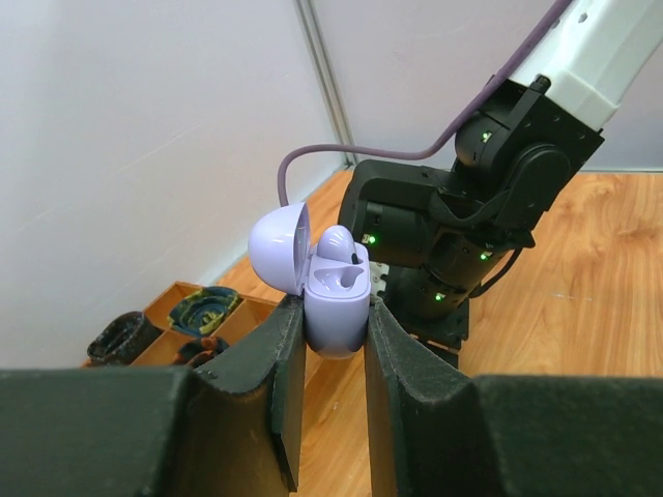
The lilac earbud at <335, 245> is approximately 0.012 m in width.
As for the lilac earbud at <335, 245> and the lilac charging case at <286, 263>, the farther away is the lilac earbud.
